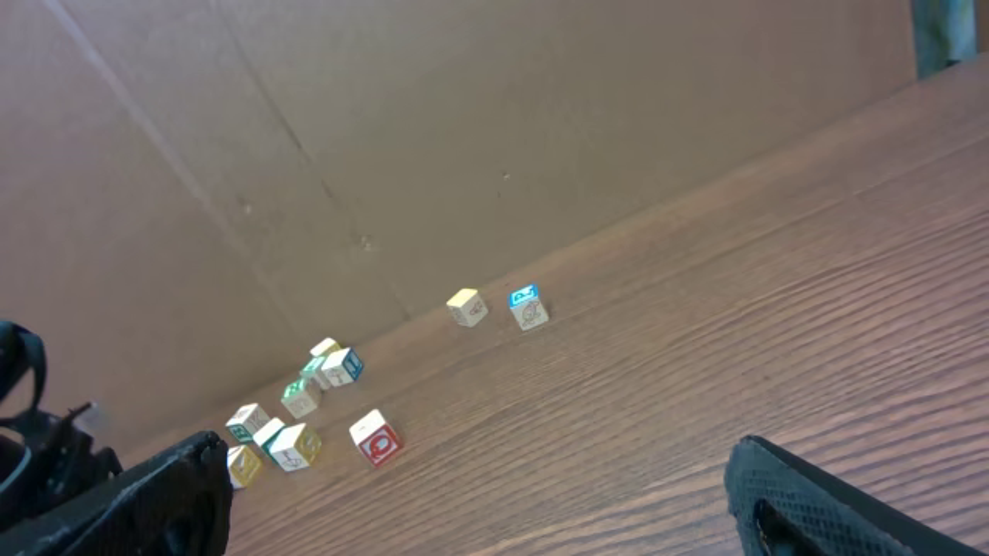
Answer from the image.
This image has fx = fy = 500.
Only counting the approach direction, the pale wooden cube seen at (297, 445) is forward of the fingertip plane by 29 cm.
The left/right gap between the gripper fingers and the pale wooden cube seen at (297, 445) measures 18 cm to the left.
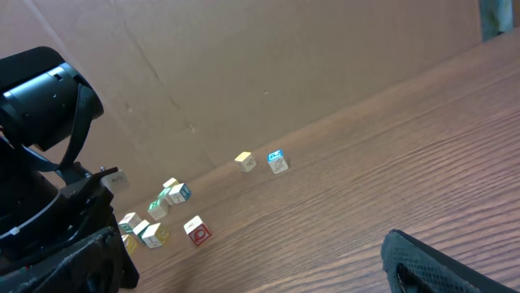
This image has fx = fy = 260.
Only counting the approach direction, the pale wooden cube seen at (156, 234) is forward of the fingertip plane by 29 cm.
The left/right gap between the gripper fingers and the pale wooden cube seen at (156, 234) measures 18 cm to the left.
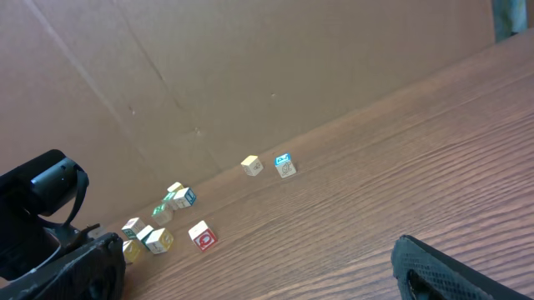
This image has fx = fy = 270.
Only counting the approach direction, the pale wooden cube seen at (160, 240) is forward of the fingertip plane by 29 cm.
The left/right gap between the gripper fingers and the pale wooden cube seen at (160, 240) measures 18 cm to the left.
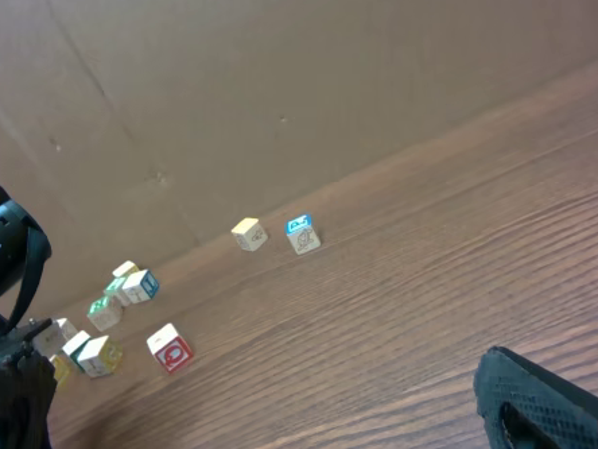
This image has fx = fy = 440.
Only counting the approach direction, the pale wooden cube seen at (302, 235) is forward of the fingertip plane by 36 cm.
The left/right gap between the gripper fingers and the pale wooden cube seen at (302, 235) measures 3 cm to the right.
